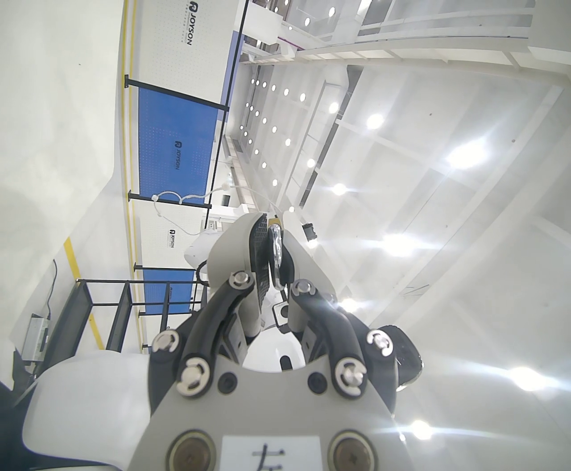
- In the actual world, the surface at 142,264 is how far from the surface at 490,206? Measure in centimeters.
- 780.3 cm or so.
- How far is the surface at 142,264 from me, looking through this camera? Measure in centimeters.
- Its depth is about 428.9 cm.
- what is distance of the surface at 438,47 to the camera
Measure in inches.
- Depth: 183.2 in.
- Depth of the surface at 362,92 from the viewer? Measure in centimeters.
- Approximately 792.4 cm.
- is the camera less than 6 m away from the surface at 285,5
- No
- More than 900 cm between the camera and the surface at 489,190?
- No
